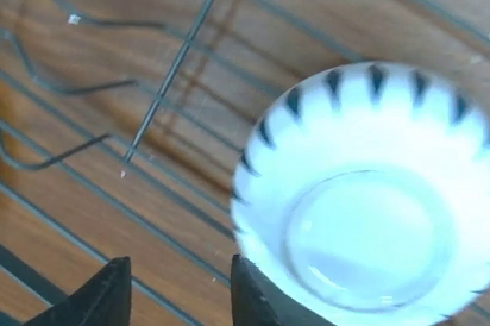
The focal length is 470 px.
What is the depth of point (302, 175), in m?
0.162
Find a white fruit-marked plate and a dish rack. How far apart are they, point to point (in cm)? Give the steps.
White fruit-marked plate: at (378, 188), depth ≈ 15.4 cm
Dish rack: at (190, 196), depth ≈ 26.3 cm
Difference across the image ≈ 6.0 cm
Depth difference = 26.3 − 15.4 = 10.9 cm
Straight-line distance = √(difference across the image² + depth difference²) = √(6.0² + 10.9²) = 12.4 cm
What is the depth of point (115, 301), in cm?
11.4
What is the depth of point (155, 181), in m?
0.267
